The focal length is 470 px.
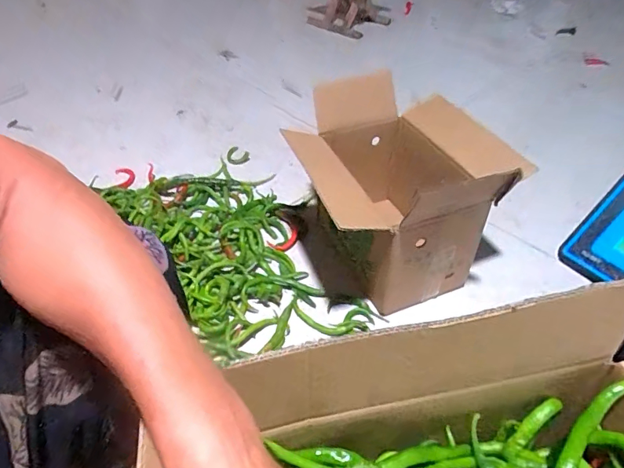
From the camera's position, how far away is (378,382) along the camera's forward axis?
36.4 centimetres

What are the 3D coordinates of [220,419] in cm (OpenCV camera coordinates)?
(-5.0, 10.1, 25.1)

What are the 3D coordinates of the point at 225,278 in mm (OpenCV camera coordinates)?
(-164, 84, 876)

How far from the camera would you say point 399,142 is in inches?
37.21

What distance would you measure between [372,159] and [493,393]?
26.71 inches

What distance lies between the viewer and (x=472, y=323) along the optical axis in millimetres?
346

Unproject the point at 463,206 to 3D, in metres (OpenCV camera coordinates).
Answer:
(0.236, -0.044, 0.747)

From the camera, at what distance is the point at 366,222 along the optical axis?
693 mm

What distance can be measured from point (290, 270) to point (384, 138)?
1.088ft

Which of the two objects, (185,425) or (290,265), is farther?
(290,265)

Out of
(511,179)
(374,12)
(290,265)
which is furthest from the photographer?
(374,12)

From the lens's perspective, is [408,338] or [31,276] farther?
[408,338]

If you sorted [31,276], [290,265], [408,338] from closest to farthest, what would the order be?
[31,276], [408,338], [290,265]

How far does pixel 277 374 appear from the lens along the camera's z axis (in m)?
0.325

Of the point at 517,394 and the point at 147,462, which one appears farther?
the point at 517,394

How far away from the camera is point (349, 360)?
341 millimetres

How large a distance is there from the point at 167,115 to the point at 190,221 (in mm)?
566

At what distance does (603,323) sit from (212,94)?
4.276 ft

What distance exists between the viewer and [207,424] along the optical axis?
24.4 cm

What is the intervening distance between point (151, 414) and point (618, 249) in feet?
1.747

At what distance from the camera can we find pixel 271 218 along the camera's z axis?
1.004m

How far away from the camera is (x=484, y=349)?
37.7cm

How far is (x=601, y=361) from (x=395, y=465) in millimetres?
223
